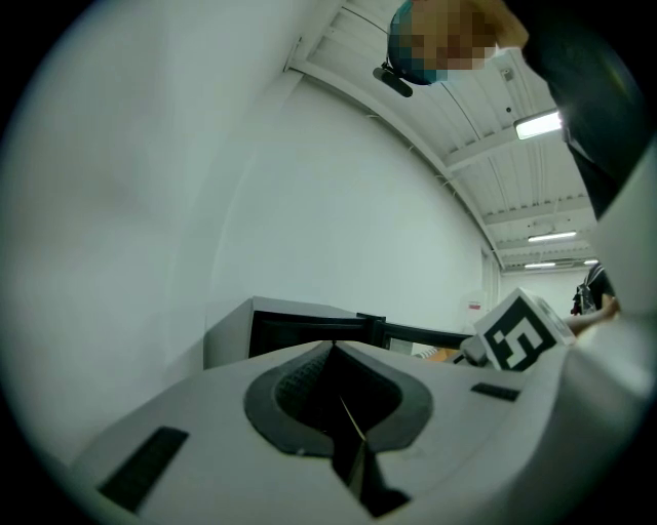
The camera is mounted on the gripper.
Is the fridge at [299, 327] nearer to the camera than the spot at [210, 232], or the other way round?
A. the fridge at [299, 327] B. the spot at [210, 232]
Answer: A
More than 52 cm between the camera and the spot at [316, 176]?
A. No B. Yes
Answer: B
